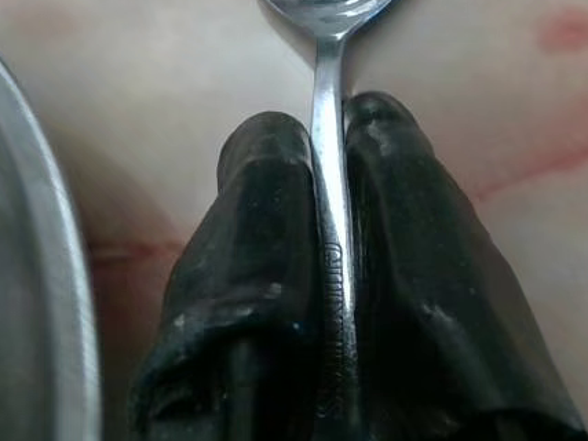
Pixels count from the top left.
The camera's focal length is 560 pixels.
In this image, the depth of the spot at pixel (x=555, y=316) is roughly 3 in.
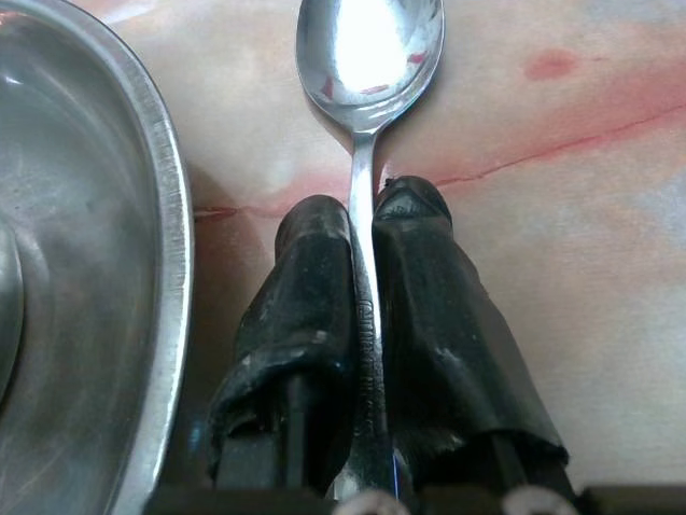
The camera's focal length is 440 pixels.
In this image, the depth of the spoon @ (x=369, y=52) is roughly 5 in.
